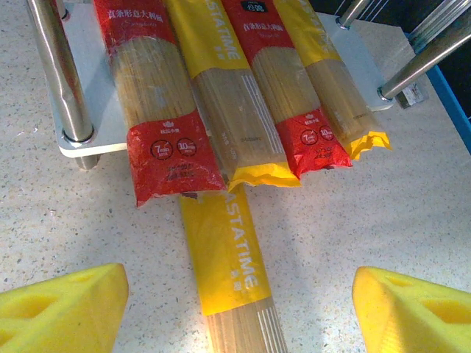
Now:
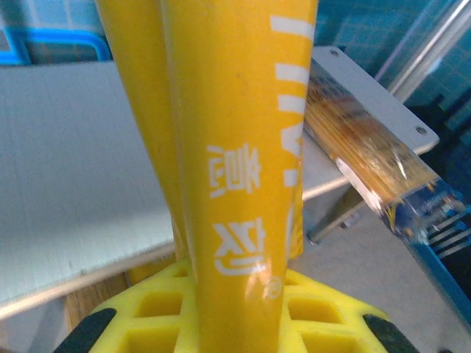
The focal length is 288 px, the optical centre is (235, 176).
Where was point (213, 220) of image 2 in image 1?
moved
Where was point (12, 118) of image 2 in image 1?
out of view
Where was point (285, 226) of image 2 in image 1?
moved
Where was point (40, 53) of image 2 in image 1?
out of view
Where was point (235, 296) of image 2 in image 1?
moved
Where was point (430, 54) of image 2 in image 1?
out of view
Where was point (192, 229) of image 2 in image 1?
moved
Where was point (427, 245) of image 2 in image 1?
out of view
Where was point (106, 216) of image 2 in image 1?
out of view
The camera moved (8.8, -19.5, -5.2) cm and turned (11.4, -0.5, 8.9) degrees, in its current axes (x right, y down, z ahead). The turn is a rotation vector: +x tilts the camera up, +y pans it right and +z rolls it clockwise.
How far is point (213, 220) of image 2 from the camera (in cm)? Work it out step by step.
Match in image 1: it moved, so can't triangulate
Estimated depth: about 5.0 cm
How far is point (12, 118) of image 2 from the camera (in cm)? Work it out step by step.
Match in image 1: out of view, so can't triangulate
Estimated depth: about 20.8 cm
